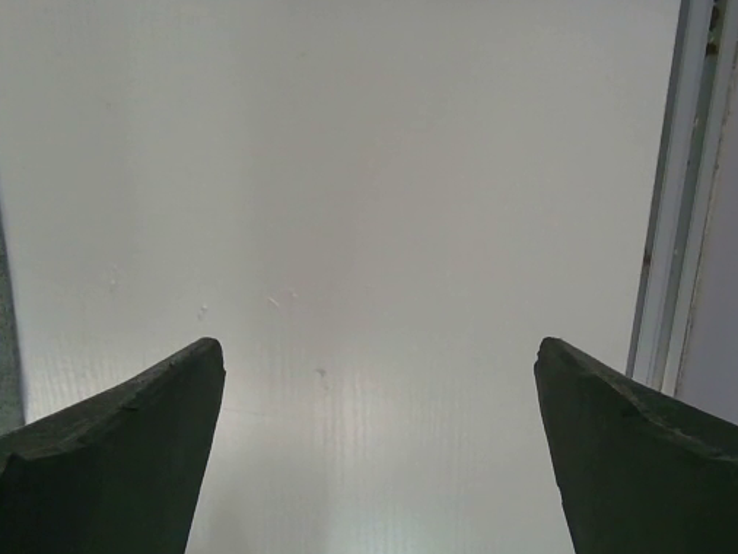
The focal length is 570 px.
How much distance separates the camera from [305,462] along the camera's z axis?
0.33 meters

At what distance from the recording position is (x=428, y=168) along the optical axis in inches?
11.45

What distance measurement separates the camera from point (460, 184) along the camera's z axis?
0.29m

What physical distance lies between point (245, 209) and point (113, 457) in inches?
8.38

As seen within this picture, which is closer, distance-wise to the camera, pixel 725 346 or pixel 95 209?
pixel 95 209

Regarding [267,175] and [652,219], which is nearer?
[267,175]

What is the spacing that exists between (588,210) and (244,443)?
9.09 inches

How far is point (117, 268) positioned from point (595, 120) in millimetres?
258

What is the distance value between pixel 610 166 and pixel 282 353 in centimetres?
20.2

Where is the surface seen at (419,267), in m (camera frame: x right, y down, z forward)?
(0.027, -0.005, 0.304)

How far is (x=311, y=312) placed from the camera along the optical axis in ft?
1.01

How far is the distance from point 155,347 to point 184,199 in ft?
0.27

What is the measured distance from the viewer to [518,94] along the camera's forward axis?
0.28 metres

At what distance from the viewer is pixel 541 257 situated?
0.31 metres

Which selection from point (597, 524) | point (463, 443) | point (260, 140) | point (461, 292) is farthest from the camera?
point (463, 443)

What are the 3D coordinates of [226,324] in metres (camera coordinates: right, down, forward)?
(-0.076, 0.025, 0.306)

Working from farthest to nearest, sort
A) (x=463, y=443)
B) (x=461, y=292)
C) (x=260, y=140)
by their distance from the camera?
(x=463, y=443)
(x=461, y=292)
(x=260, y=140)

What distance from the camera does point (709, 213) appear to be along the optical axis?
1.154 ft

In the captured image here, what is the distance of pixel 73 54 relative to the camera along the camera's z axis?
268mm

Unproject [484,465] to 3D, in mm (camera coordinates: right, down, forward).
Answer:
(70, 114, 339)

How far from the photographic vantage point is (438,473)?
0.34 metres

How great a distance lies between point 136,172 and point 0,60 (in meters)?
0.08

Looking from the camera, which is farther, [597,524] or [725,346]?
[725,346]
